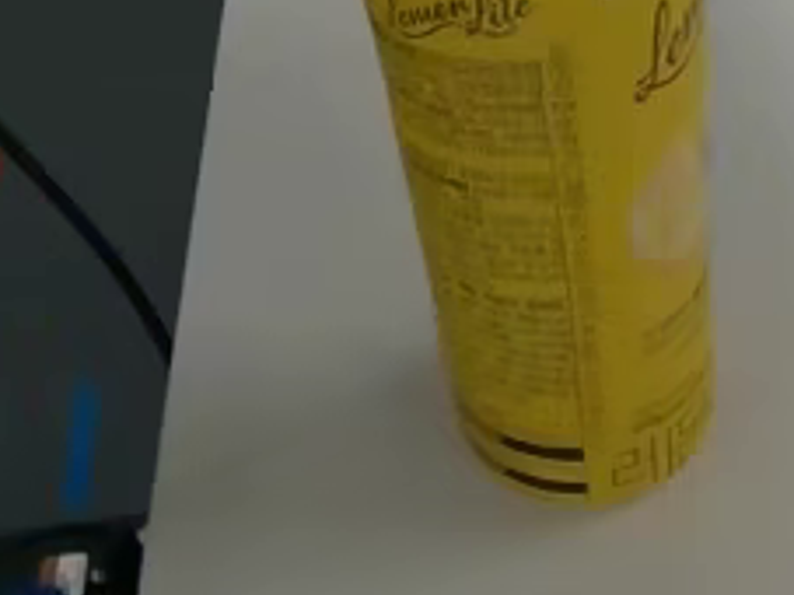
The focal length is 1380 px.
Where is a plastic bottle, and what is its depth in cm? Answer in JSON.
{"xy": [540, 47], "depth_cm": 22.7}
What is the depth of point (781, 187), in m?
0.395
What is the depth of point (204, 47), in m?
1.621
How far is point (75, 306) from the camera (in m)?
1.354
